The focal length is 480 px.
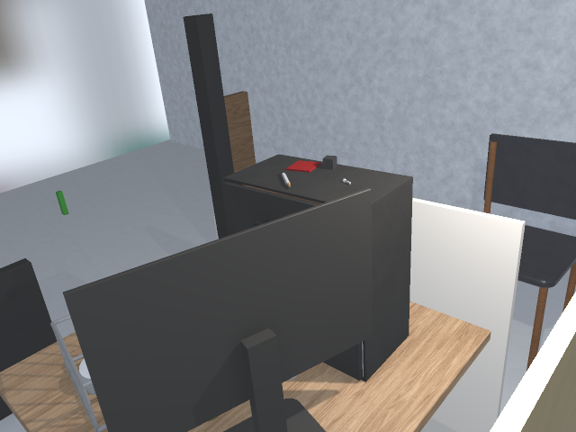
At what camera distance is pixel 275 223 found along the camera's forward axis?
749 mm

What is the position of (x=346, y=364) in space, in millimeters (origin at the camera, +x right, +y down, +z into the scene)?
(129, 331, 1063)

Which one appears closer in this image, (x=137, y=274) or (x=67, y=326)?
(x=137, y=274)

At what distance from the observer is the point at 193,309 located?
0.714m

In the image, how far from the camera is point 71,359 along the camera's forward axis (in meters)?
0.994

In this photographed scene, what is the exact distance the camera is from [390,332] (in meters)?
1.100

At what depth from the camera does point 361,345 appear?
3.351ft

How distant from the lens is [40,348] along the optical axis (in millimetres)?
1981

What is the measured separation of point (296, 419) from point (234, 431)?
127 millimetres

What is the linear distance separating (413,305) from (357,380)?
1.059 ft

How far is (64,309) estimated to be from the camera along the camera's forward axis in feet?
8.665

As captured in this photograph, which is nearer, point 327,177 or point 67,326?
point 327,177

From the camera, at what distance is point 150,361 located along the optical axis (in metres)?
0.702

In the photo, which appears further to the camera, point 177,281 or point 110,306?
point 177,281

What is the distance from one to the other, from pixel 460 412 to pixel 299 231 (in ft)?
3.431

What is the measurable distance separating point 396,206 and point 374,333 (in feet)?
0.920

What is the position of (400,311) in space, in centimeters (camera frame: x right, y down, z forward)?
(26.3, 22.3, 112.1)
